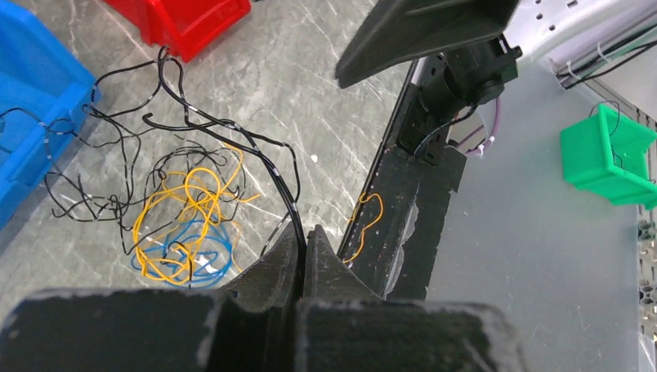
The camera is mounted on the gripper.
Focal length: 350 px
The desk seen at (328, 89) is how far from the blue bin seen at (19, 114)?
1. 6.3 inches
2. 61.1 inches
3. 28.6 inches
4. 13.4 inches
4.
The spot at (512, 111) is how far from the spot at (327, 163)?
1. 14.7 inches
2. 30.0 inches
1.
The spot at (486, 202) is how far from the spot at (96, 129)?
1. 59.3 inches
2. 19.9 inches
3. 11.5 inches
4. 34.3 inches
2.
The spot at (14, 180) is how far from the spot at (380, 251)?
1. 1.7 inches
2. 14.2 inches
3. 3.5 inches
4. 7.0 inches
2.
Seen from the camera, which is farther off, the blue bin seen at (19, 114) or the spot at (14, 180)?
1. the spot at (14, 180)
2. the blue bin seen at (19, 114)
2.
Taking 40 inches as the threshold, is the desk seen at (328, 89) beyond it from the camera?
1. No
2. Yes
1.
